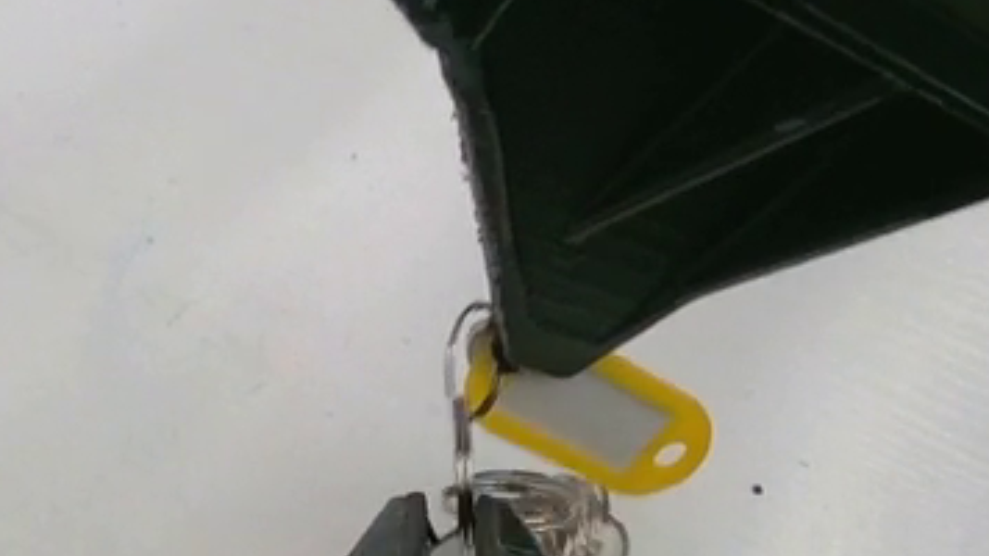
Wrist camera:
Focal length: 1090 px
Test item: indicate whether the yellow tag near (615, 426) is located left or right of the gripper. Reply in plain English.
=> Easy: right.
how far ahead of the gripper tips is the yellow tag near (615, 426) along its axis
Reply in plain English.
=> It's 31 millimeters.
